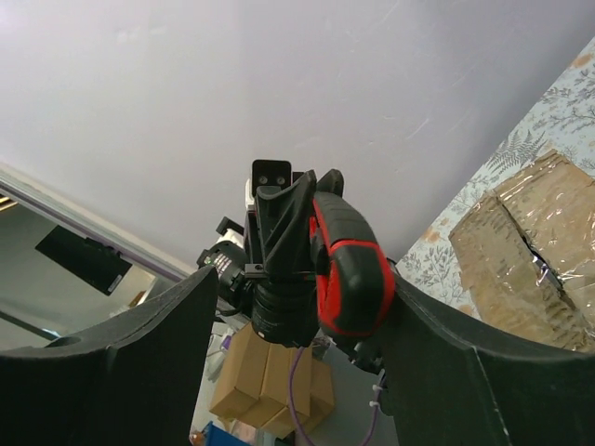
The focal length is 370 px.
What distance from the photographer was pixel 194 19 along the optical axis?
672 mm

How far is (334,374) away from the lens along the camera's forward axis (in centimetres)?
79.1

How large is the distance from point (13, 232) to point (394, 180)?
2831 mm

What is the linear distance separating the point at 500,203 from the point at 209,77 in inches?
23.69

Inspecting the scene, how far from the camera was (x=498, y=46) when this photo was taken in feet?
2.293

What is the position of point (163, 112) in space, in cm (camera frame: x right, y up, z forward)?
(-27.0, 22.9, 73.0)

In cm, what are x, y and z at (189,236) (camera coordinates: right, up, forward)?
(-24.5, -2.1, 82.5)

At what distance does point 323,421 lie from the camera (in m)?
0.729

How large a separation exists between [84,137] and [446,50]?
0.745 m

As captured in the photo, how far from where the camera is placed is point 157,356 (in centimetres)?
8.6

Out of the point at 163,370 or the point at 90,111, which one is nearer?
the point at 163,370

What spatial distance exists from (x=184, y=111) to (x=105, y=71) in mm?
164

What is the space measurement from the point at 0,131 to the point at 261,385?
2.391ft

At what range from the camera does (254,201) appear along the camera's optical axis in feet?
1.148

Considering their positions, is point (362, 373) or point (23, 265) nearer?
point (362, 373)

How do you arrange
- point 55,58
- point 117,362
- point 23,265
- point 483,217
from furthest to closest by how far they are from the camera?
point 23,265
point 55,58
point 483,217
point 117,362

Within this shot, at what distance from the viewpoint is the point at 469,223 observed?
314 millimetres

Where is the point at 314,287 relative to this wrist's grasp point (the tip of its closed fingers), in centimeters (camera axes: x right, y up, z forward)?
(1.6, -3.5, 17.6)

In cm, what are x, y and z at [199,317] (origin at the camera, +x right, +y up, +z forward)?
(-3.3, -3.0, 12.1)

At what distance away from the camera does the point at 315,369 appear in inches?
30.68

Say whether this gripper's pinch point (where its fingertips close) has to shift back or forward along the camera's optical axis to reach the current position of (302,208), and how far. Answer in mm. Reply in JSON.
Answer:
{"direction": "forward", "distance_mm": 85}

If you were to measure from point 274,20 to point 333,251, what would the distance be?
2.240 feet

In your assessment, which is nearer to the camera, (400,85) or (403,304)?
(403,304)

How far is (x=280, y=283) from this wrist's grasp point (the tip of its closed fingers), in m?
0.168

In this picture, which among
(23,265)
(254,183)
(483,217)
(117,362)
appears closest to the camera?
(117,362)

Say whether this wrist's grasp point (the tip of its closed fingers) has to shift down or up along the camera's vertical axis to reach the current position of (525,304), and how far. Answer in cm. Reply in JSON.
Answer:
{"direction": "down", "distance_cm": 2.8}

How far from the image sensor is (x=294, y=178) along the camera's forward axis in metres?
0.381
